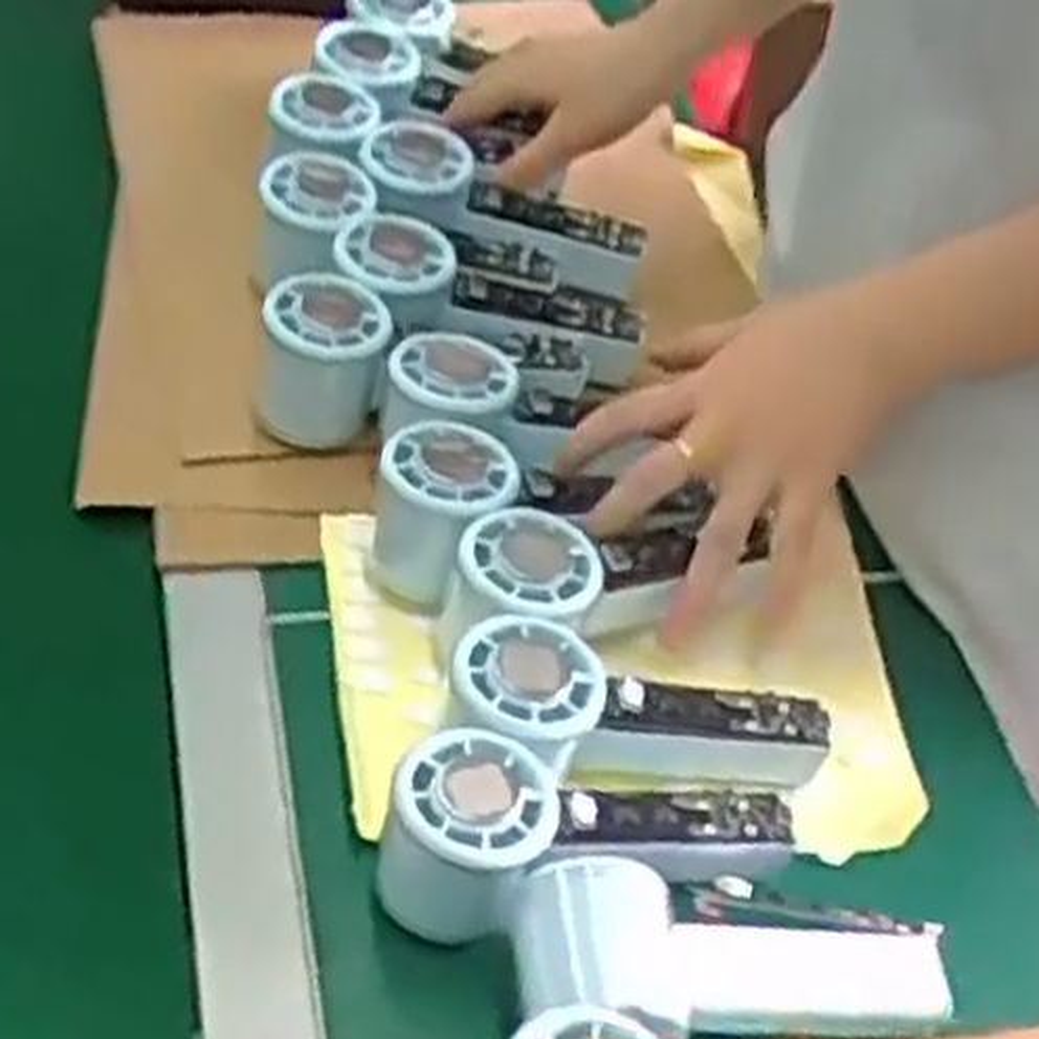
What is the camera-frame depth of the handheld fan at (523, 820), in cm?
56.2
